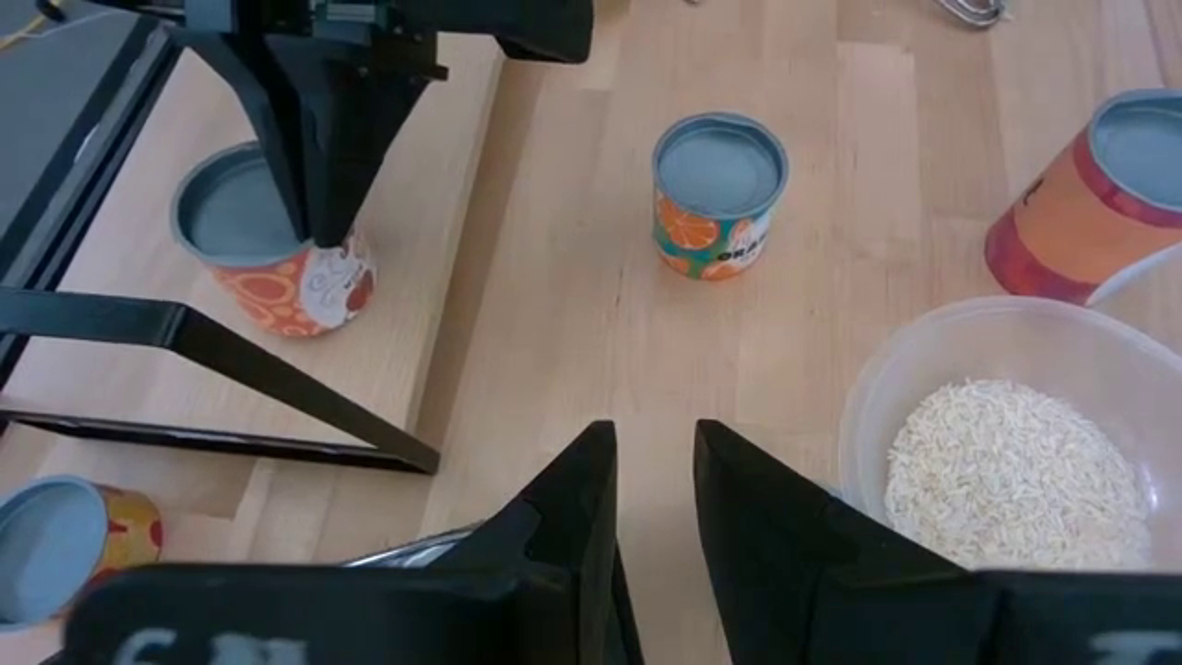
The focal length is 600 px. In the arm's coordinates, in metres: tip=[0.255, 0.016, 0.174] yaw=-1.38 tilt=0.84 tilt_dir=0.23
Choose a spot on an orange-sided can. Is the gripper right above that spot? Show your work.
Orange-sided can: pixel (1090, 228)
Where the gripper would land: (637, 571)
Offset right in the image ≈ 0.198 m
Offset up in the image ≈ 0.129 m
Image right, in the arm's axes = (cos(yaw), sin(yaw)) = (cos(-1.38), sin(-1.38)) = (0.190, -0.982)
Image up, in the arm's axes = (-sin(yaw), cos(yaw)) = (0.982, 0.190)
Move = offset right · image right + offset up · image up = 0.198 · (0.190, -0.982) + 0.129 · (0.982, 0.190) = (0.164, -0.170) m
New position = tip + move = (0.255, 0.016) + (0.164, -0.170) = (0.419, -0.154) m
Distance to move = √(0.164² + (-0.170)²) = 0.236 m
Lined up (within 0.02 m)? 0.236 ≥ 0.02, so no
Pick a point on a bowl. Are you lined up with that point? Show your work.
Bowl: pixel (1040, 342)
Where the gripper would land: (637, 571)
Offset right in the image ≈ 0.181 m
Offset up in the image ≈ 0.090 m
Image right, in the arm's axes = (cos(yaw), sin(yaw)) = (cos(-1.38), sin(-1.38)) = (0.190, -0.982)
Image up, in the arm's axes = (-sin(yaw), cos(yaw)) = (0.982, 0.190)
Move = offset right · image right + offset up · image up = 0.181 · (0.190, -0.982) + 0.090 · (0.982, 0.190) = (0.123, -0.161) m
New position = tip + move = (0.255, 0.016) + (0.123, -0.161) = (0.378, -0.145) m
Distance to move = √(0.123² + (-0.161)²) = 0.203 m
Lined up (within 0.02 m)? 0.203 ≥ 0.02, so no
